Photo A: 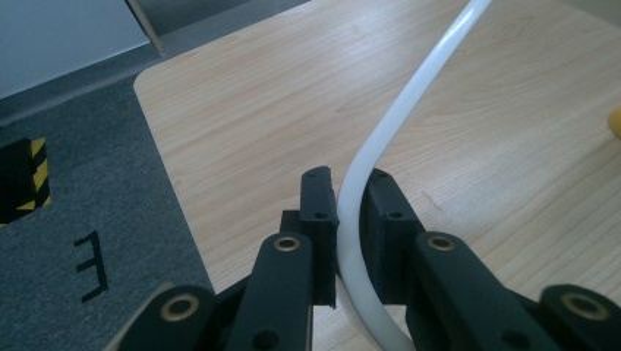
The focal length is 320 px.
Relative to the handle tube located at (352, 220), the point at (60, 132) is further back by 42 in.
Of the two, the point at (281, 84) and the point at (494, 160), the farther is the point at (281, 84).
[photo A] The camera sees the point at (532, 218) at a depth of 9 in.
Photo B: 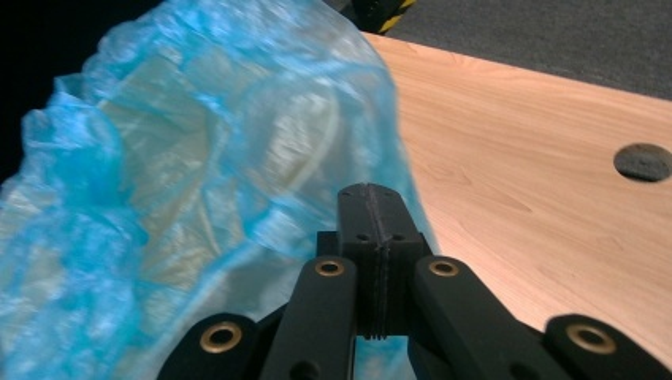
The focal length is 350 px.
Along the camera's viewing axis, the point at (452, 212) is 16 in out.
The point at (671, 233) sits 13 in from the camera.
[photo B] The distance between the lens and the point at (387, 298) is 3 in.
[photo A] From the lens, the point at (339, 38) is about 14 in away.
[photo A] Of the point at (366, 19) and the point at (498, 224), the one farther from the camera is the point at (366, 19).
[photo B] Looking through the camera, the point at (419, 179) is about 17 in away.
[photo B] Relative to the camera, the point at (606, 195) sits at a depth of 14 in.
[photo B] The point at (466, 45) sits 52 in from the camera.
